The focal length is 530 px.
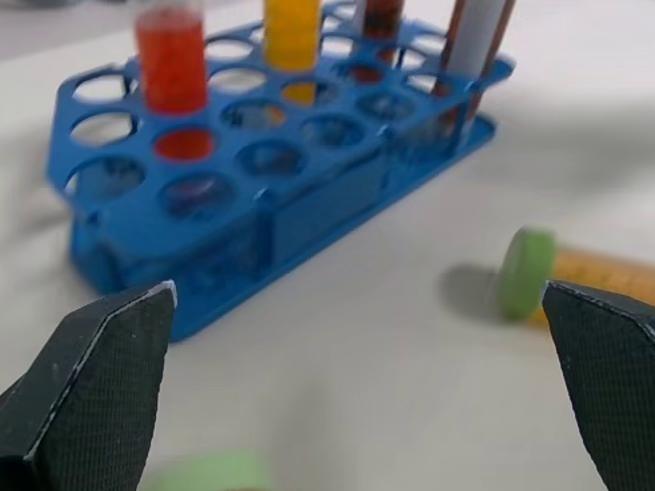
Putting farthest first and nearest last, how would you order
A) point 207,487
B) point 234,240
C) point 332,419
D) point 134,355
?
point 234,240 → point 332,419 → point 207,487 → point 134,355

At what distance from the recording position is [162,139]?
0.216m

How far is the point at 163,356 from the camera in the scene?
0.304 ft

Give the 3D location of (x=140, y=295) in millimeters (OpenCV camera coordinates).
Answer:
(-31, 8, 86)

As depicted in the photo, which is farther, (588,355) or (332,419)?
(332,419)

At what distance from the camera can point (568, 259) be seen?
0.650 feet

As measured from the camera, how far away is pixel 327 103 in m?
0.260

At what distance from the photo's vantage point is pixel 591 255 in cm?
20.2

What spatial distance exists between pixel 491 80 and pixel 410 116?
64 millimetres

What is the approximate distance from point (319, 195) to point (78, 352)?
0.156m

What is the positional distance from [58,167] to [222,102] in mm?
76

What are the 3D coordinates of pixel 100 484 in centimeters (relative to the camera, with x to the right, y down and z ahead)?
(-2.9, 3.1, 6.6)

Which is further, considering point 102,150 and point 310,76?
point 310,76

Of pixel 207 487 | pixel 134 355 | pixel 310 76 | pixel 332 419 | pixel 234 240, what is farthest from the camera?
pixel 310 76

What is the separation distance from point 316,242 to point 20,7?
0.384 m

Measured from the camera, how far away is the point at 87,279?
0.686ft

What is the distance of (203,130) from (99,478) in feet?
0.574

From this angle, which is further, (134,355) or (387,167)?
(387,167)

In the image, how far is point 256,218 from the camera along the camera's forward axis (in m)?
0.193

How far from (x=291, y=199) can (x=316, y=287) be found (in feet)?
0.131

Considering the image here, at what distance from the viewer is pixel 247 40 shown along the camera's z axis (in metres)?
0.288

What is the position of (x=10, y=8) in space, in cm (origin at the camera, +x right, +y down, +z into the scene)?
(-26.6, -19.9, 43.4)

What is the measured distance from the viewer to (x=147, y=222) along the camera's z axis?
0.173m
